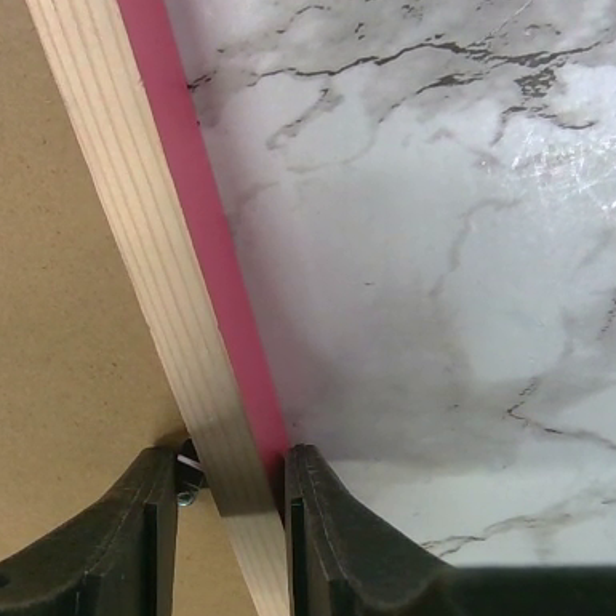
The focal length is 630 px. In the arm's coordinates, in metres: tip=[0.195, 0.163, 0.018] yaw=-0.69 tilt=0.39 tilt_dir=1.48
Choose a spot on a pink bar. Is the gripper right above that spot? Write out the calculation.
Pink bar: at (144, 13)
Going straight down, the gripper lands at: (234, 460)
Gap right in the picture ≈ -0.012 m
Gap up in the picture ≈ 0.092 m
Picture right, in the arm's axes = (cos(yaw), sin(yaw)) = (cos(-0.69), sin(-0.69)) = (0.771, -0.637)
Picture up, in the arm's axes = (-sin(yaw), cos(yaw)) = (0.637, 0.771)
Move = gap right * picture right + gap up * picture up = -0.012 * (0.771, -0.637) + 0.092 * (0.637, 0.771) = (0.049, 0.079) m
New position = tip + move = (0.195, 0.163) + (0.049, 0.079) = (0.244, 0.242) m
Length of the move = sqrt(0.049^2 + 0.079^2) = 0.093 m
Lined up (within 0.02 m)? 0.093 >= 0.02, so no
